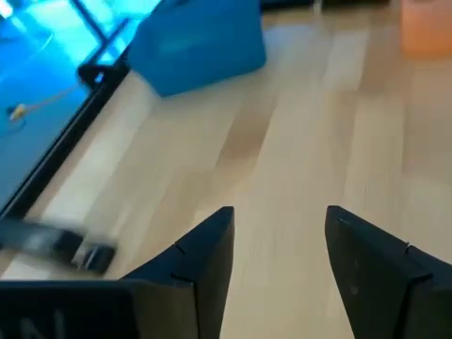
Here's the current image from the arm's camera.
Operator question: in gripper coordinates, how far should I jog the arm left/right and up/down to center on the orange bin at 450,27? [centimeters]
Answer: Right: 19.6 centimetres, up: 9.0 centimetres.
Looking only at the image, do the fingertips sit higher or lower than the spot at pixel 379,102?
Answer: Lower.
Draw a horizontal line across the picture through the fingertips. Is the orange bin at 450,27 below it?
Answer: No.
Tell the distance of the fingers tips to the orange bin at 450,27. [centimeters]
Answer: Approx. 33.1 centimetres.
